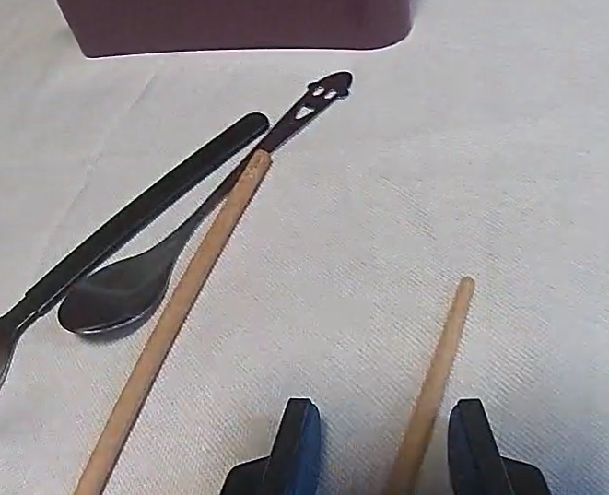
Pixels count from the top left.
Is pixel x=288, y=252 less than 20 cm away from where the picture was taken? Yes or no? yes
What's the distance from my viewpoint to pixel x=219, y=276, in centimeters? I'd say 16.4 cm.
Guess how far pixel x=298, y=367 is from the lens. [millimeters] Approximately 140 mm.
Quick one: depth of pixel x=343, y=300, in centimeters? 15.0 cm from the camera.
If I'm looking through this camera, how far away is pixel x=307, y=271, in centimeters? I'd say 15.9 cm.
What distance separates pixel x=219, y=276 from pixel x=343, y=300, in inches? Estimated: 1.5 in.
